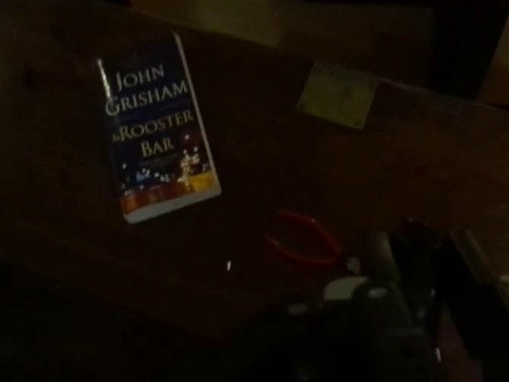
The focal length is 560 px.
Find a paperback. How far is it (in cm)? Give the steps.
Position in the image: (157, 125)
Edges: (108, 140), (201, 115)
Span in pixels = √((201 − 108)² + (140 − 115)²) = 96 px
Real span ≈ 10.4 cm
Depth = focal length × real span ÷ span in pixels = 560 × 10.4 ÷ 96 = 60.7 cm
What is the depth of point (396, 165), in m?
0.592
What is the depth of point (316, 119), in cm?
61.7
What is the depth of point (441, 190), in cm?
58.0
